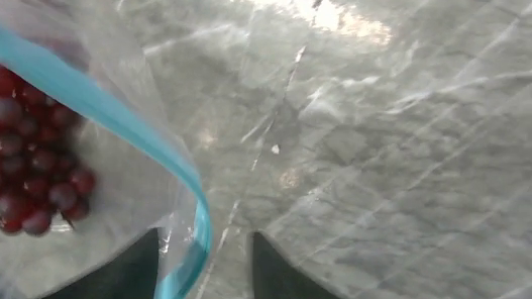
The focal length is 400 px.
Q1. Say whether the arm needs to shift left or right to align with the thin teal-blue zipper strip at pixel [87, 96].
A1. left

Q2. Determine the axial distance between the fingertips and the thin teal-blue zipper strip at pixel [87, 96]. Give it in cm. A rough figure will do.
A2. 16cm

